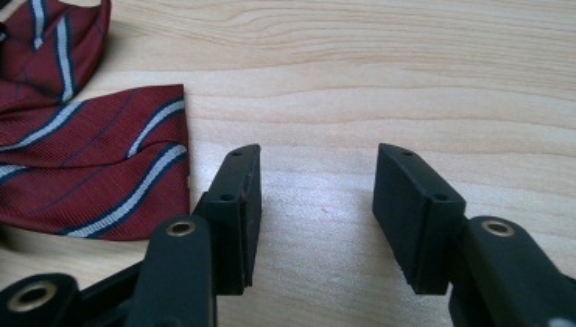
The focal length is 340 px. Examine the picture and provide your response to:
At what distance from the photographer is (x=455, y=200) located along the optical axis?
6.8cm

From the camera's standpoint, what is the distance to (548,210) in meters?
0.11

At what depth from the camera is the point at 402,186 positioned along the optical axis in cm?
8.0

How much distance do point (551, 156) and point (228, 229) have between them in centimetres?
12.0

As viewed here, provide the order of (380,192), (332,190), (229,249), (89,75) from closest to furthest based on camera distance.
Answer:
(229,249) < (380,192) < (332,190) < (89,75)

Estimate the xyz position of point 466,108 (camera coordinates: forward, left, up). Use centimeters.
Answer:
(13.2, -7.0, 2.2)

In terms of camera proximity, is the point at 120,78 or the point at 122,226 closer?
the point at 122,226

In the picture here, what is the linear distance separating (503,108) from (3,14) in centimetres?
23.1

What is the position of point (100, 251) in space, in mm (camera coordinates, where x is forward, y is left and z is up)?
(105, 58, -27)

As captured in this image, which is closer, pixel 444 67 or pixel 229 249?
pixel 229 249

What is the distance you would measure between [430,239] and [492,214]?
0.178 feet

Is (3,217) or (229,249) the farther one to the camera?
(3,217)

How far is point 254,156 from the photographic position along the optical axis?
0.09 meters

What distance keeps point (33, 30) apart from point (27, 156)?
7.1 centimetres

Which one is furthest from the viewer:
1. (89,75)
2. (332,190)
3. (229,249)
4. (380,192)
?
(89,75)

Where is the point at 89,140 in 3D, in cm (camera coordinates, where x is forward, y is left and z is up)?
(12.1, 7.2, 0.8)

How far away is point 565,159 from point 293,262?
10.5cm

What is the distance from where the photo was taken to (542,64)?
14.3 cm

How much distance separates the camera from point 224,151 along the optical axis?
4.83 inches

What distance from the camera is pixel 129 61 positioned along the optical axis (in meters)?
0.15

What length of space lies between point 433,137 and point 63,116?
0.457 feet

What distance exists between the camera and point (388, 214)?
88mm

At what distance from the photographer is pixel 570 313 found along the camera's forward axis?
0.05 meters
